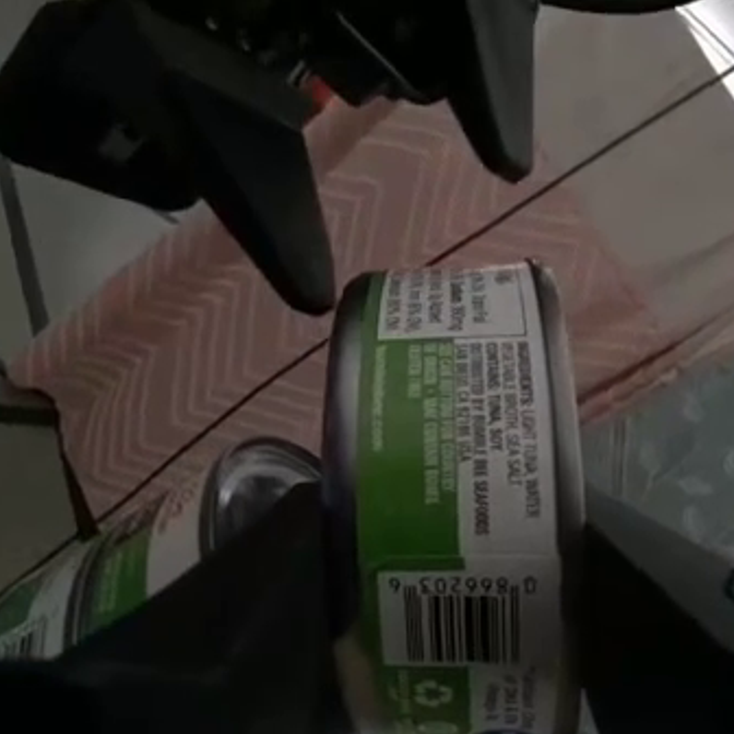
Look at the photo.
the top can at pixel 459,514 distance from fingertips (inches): 0.7
